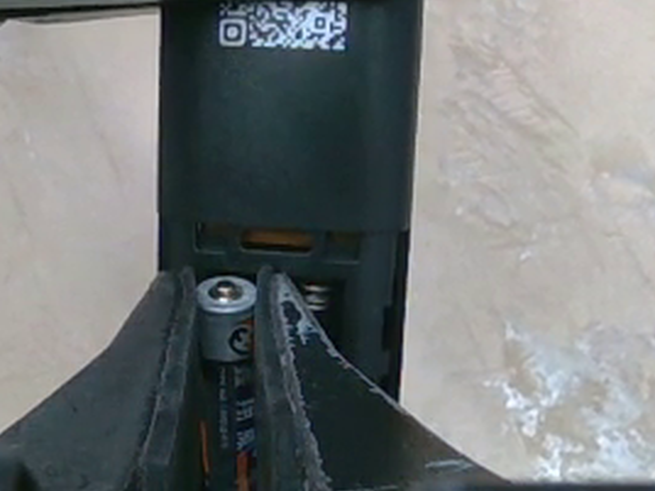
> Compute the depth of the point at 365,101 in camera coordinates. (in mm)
roughly 138 millimeters
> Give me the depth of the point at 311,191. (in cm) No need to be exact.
roughly 14 centimeters
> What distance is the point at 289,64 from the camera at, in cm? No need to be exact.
roughly 14 centimeters
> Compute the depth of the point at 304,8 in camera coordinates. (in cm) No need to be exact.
roughly 14 centimeters
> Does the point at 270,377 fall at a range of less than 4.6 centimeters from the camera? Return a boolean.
false
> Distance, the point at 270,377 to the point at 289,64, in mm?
roughly 53 millimeters
